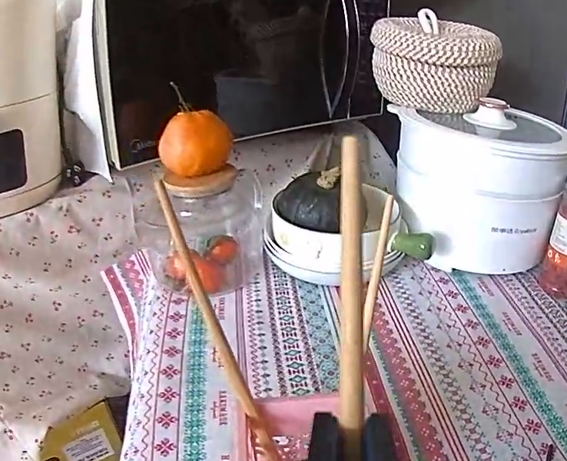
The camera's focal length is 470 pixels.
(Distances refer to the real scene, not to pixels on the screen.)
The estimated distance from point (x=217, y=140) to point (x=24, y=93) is twenty-seven centimetres.
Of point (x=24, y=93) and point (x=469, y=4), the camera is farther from point (x=469, y=4).
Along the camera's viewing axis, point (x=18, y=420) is fifty-two centimetres out.
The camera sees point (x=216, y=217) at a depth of fifty-two centimetres.
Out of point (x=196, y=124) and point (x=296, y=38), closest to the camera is point (x=196, y=124).
